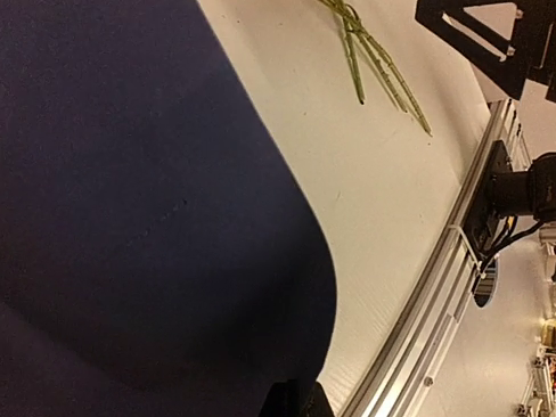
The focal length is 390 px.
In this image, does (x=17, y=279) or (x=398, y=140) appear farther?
(x=398, y=140)

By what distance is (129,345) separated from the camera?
8.00 inches

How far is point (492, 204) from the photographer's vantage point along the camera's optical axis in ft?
1.559

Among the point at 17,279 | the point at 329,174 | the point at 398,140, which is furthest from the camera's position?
the point at 398,140

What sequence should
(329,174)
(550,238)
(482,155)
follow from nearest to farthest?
(329,174) → (482,155) → (550,238)

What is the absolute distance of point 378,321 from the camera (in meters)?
0.351

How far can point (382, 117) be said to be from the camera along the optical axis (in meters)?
0.369

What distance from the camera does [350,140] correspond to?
337mm

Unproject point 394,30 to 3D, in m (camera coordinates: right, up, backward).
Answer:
(0.131, 0.203, -0.396)

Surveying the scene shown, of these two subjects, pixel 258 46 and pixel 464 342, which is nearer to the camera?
pixel 258 46

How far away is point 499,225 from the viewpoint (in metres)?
0.495

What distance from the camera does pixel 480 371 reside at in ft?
1.563

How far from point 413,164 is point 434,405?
287mm

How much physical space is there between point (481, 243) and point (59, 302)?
18.34 inches

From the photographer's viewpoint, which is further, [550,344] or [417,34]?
[550,344]

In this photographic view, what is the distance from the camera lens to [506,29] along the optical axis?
46.8 cm

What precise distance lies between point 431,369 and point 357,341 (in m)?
0.126

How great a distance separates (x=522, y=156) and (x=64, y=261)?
69.4 cm

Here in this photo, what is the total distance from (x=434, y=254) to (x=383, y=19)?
273 millimetres

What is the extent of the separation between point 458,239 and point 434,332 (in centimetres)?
11.8

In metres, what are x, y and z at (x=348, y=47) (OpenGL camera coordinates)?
(0.065, 0.153, -0.343)

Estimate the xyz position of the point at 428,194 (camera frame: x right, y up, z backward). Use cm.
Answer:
(17.0, 1.6, -41.5)

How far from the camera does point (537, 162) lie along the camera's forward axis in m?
0.422
